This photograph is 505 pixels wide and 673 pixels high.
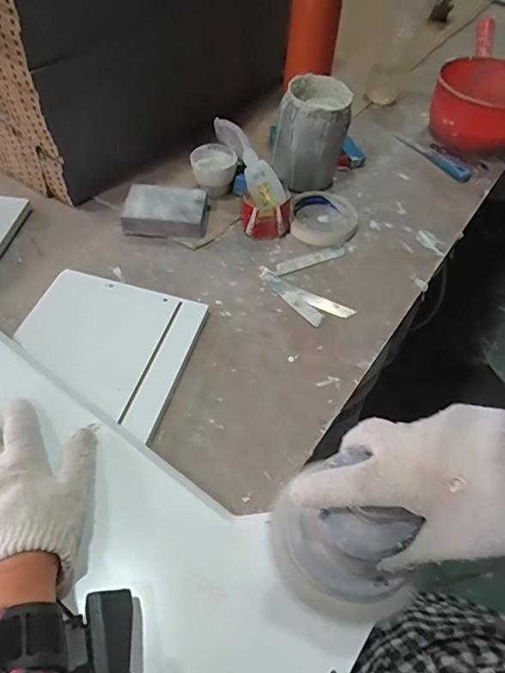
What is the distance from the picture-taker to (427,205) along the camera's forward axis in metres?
0.689

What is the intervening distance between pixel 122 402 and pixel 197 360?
0.293 ft

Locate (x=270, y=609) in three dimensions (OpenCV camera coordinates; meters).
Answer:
(0.013, 0.192, 0.341)

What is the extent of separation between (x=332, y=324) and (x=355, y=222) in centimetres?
18.2

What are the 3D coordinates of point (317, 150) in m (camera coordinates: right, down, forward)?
(0.085, -0.243, 0.632)

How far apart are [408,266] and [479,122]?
0.309 m

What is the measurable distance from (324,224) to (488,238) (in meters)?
1.610

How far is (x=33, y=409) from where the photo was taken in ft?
1.383

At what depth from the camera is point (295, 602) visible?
34.4 cm

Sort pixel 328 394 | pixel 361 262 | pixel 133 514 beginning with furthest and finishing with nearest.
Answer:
pixel 361 262
pixel 328 394
pixel 133 514

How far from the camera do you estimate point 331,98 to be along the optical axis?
647 millimetres

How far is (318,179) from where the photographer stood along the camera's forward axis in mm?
669

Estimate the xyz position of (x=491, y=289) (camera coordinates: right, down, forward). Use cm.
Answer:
(91.8, -18.0, 185.7)

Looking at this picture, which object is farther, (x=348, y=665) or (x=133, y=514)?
(x=133, y=514)

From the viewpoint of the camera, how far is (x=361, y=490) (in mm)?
286

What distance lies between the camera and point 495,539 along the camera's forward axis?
10.65 inches

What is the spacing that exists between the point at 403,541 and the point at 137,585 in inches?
7.30

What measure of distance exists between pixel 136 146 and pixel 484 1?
1091 mm

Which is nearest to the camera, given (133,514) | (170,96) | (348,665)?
(348,665)

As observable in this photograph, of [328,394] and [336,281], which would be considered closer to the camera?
[328,394]

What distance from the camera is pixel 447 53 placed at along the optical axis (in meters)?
1.031

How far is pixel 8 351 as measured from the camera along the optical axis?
46.2cm

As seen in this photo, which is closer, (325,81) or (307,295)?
(307,295)
